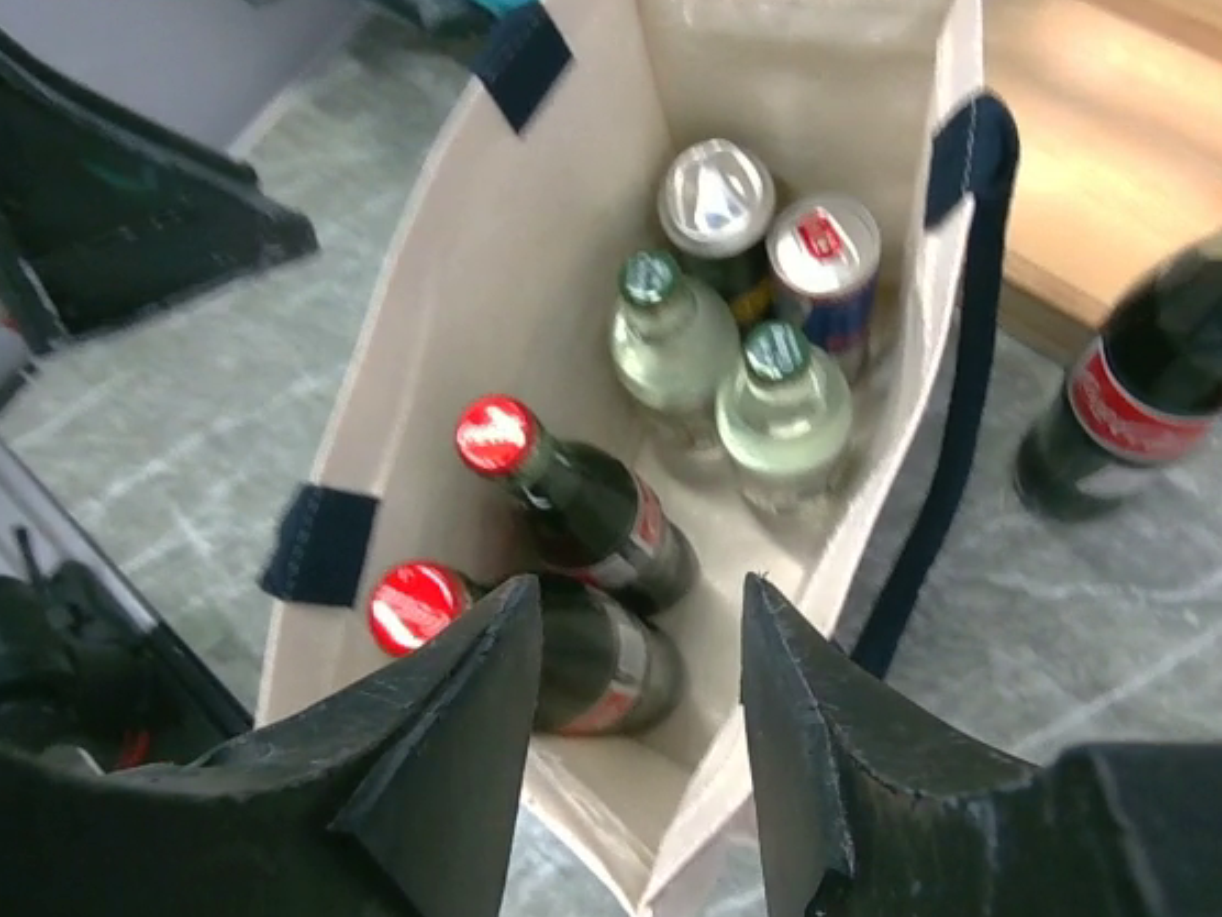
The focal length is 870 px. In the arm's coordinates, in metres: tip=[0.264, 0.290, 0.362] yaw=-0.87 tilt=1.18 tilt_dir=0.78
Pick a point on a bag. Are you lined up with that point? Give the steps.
Bag: pixel (829, 71)
Spot straight below the gripper: (780, 706)
Gap right in the picture ~ 0.041 m
Gap up in the picture ~ 0.241 m
Picture right, in the arm's axes = (cos(yaw), sin(yaw)) = (cos(-0.87), sin(-0.87)) = (0.645, -0.764)
Picture up, in the arm's axes = (-sin(yaw), cos(yaw)) = (0.764, 0.645)
Move = gap right * picture right + gap up * picture up = 0.041 * (0.645, -0.764) + 0.241 * (0.764, 0.645) = (0.211, 0.124) m
Target = tip + move = (0.264, 0.290) + (0.211, 0.124) = (0.475, 0.414) m
Length of the move = sqrt(0.211**2 + 0.124**2) = 0.245 m
Lined up (within 0.02 m)? 0.245 >= 0.02, so no
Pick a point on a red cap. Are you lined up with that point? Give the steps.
Red cap: pixel (418, 594)
Spot straight below the gripper: (780, 706)
Gap right in the picture ~ -0.074 m
Gap up in the picture ~ 0.013 m
Picture right, in the arm's axes = (cos(yaw), sin(yaw)) = (cos(-0.87), sin(-0.87)) = (0.645, -0.764)
Picture up, in the arm's axes = (-sin(yaw), cos(yaw)) = (0.764, 0.645)
Move = gap right * picture right + gap up * picture up = -0.074 * (0.645, -0.764) + 0.013 * (0.764, 0.645) = (-0.038, 0.065) m
Target = tip + move = (0.264, 0.290) + (-0.038, 0.065) = (0.226, 0.355) m
Length of the move = sqrt((-0.038)**2 + 0.065**2) = 0.075 m
Lined up (within 0.02 m)? 0.075 >= 0.02, so no
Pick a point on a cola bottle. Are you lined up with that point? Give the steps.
Cola bottle: pixel (1185, 350)
Spot straight below the gripper: (780, 706)
Gap right in the picture ~ 0.157 m
Gap up in the picture ~ 0.108 m
Picture right, in the arm's axes = (cos(yaw), sin(yaw)) = (cos(-0.87), sin(-0.87)) = (0.645, -0.764)
Picture up, in the arm's axes = (-sin(yaw), cos(yaw)) = (0.764, 0.645)
Move = gap right * picture right + gap up * picture up = 0.157 * (0.645, -0.764) + 0.108 * (0.764, 0.645) = (0.184, -0.050) m
Target = tip + move = (0.264, 0.290) + (0.184, -0.050) = (0.448, 0.240) m
Length of the move = sqrt(0.184**2 + (-0.050)**2) = 0.191 m
Lined up (within 0.02 m)? 0.191 >= 0.02, so no
